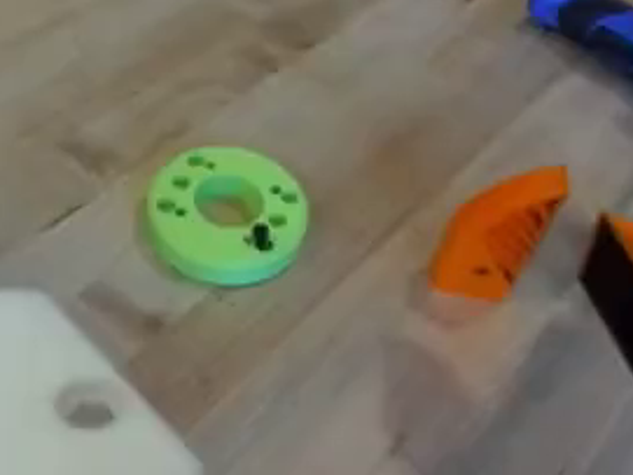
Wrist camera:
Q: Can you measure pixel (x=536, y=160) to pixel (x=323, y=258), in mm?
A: Approximately 174 millimetres.
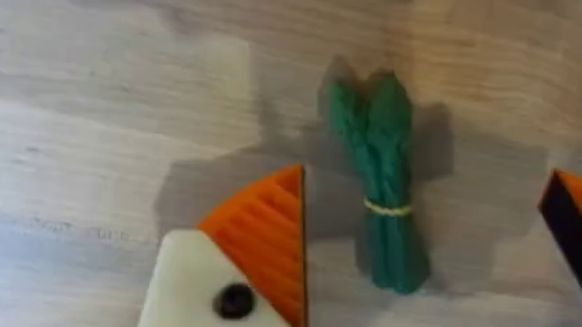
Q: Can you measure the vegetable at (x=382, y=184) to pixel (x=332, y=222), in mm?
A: Approximately 35 millimetres.
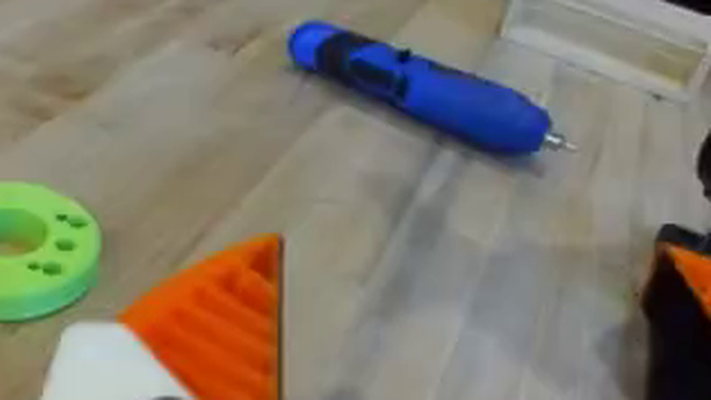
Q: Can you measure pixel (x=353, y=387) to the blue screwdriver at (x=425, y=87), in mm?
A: Approximately 285 millimetres.
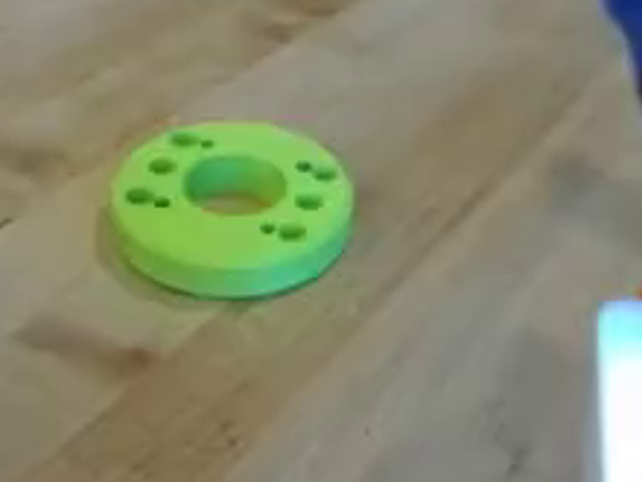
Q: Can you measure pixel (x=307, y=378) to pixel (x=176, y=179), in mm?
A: Approximately 100 millimetres.
